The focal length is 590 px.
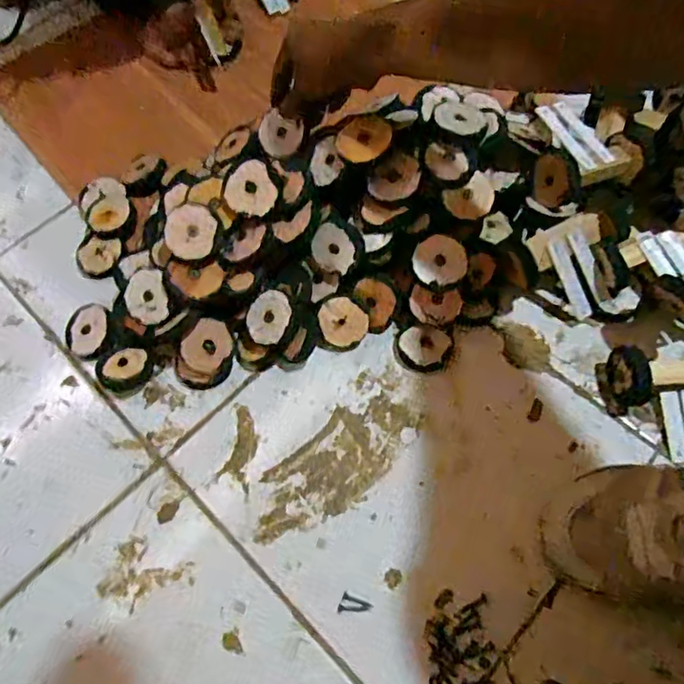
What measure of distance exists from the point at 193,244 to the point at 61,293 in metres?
0.183

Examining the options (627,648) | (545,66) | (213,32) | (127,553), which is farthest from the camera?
(213,32)

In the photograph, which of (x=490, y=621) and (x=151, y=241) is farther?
(x=151, y=241)

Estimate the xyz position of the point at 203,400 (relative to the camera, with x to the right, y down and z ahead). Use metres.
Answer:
(-0.127, 0.054, 0.537)

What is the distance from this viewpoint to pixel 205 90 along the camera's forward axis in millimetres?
705

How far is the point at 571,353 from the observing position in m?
0.550

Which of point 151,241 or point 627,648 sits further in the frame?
point 151,241

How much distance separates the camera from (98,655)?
0.446 m

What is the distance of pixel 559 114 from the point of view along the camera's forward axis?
54.7cm

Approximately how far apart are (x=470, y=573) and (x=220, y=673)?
0.205 meters

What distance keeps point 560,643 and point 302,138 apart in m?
0.481

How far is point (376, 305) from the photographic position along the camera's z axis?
54.6 cm

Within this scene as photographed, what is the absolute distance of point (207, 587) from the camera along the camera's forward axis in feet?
1.539

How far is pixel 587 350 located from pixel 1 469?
0.540 meters

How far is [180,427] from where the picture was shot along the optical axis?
1.723 feet

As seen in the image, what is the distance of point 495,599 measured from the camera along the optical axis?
1.505ft

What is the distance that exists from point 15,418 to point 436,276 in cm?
40.3

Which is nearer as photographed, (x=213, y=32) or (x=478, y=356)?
(x=478, y=356)

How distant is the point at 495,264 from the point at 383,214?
113 mm

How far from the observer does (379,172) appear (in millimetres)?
496

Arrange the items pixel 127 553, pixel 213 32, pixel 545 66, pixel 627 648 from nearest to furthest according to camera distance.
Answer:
pixel 627 648, pixel 127 553, pixel 545 66, pixel 213 32

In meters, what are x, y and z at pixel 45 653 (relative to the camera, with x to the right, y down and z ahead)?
(-0.224, 0.235, 0.442)

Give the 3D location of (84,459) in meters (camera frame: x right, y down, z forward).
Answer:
(-0.228, 0.104, 0.516)
